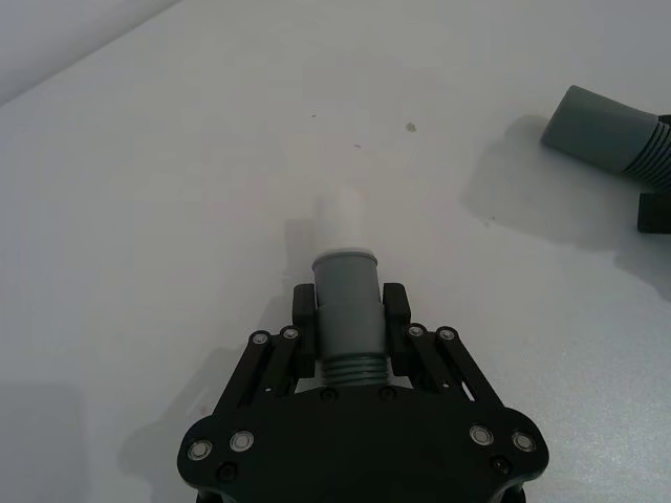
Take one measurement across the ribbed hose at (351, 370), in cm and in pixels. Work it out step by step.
Real span ~ 2.1 cm
Edge pixels: (323, 371), (387, 369)
Span in the image = sqrt((387 - 323)**2 + (371 - 369)**2) = 64 px
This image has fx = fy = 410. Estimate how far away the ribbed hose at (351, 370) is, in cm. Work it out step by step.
Distance = focal length * real span / span in the image = 410 * 2.1 / 64 = 13.5 cm
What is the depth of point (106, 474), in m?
0.12
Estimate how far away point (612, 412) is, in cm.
13.9
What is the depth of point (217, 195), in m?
0.17
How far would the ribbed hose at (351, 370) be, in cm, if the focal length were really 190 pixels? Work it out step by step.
Distance = focal length * real span / span in the image = 190 * 2.1 / 64 = 6.2 cm
